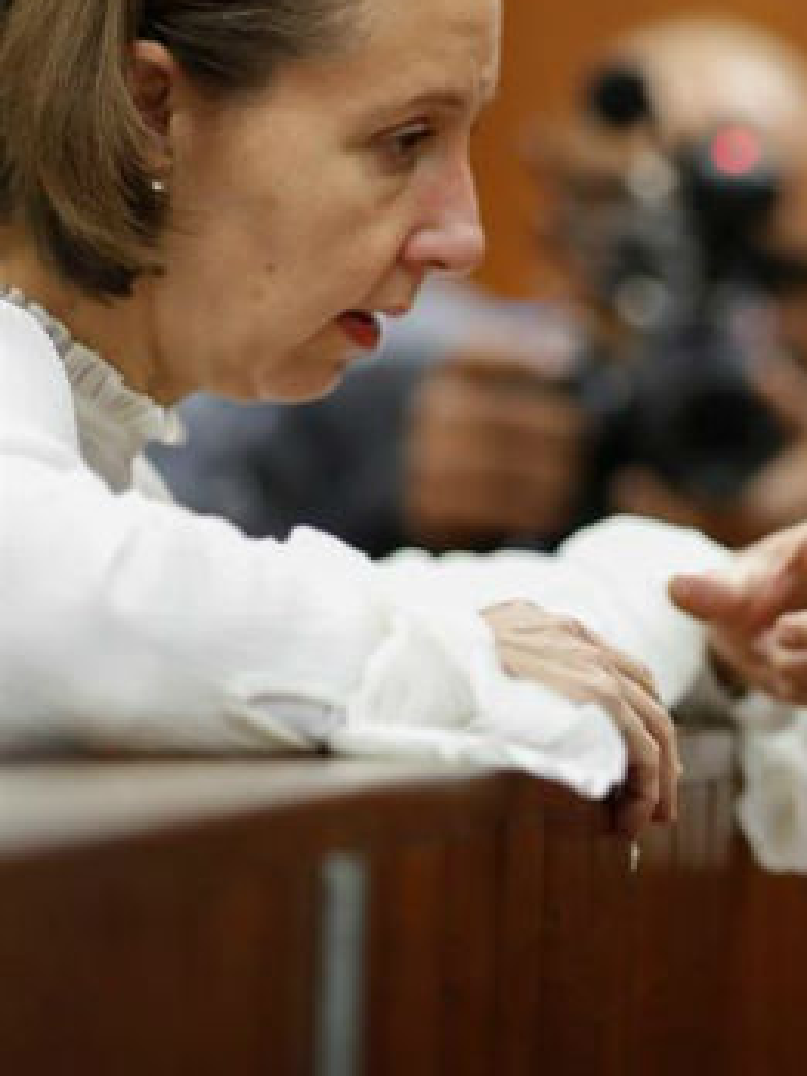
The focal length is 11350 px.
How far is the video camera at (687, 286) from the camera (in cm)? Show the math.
Edges: (618, 64), (602, 511)
Actual size ≈ 18.3 cm
Apparent size = √((618 − 602)² + (511 − 64)²) = 447 px
Depth = focal length × actual size ÷ apparent size = 11350 × 18.3 ÷ 447 = 464.7 cm
